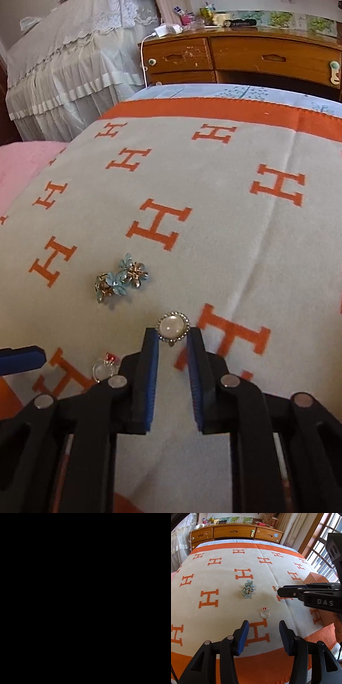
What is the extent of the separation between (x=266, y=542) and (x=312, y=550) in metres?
0.613

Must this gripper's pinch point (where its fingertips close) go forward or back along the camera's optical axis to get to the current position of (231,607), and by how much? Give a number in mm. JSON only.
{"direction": "forward", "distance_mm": 20}

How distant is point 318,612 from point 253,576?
212 millimetres

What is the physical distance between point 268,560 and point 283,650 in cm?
27.9

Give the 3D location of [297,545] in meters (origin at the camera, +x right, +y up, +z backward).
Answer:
(0.477, 0.654, -0.725)

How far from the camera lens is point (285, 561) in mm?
303

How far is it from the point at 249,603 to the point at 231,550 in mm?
244

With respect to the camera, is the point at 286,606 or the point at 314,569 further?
the point at 314,569

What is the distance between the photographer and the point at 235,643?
2.82 inches

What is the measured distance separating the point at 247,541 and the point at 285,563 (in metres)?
0.262

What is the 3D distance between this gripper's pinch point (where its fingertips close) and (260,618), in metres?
0.020

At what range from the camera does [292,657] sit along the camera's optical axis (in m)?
0.111

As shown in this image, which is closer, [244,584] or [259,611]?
[259,611]

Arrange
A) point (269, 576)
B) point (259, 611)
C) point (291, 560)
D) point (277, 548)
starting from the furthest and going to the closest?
point (277, 548), point (291, 560), point (269, 576), point (259, 611)

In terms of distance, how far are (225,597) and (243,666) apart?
13.4cm

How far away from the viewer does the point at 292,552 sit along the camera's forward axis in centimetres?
40.6

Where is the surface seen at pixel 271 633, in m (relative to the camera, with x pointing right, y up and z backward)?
(0.027, -0.064, -0.134)

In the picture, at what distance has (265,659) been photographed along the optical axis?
107 mm

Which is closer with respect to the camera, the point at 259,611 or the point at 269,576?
the point at 259,611

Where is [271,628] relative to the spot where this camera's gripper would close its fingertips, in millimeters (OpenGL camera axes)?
(17, -14, -12)

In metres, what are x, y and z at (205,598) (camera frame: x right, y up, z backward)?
(-0.109, 0.001, -0.148)

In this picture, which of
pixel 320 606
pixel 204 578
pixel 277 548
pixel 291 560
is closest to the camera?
pixel 320 606

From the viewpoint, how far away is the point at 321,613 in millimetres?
177

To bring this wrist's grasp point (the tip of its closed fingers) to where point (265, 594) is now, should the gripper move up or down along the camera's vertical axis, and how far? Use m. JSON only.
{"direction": "up", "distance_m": 0.050}

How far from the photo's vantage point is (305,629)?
14.9 centimetres

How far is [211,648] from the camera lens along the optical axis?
0.061m

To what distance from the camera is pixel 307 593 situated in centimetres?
8.4
